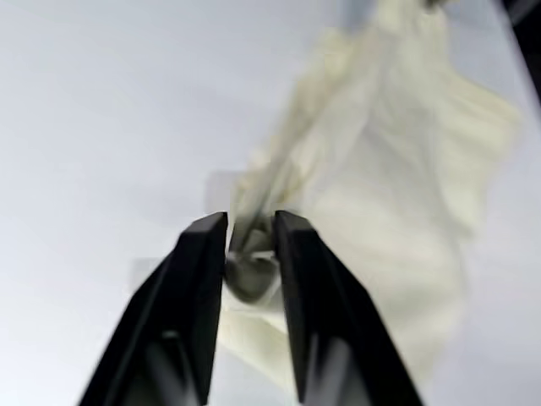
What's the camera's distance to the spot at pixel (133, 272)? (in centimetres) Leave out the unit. 13.2
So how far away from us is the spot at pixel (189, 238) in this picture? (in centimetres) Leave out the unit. 7.3
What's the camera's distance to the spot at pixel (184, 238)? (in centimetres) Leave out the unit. 7.3
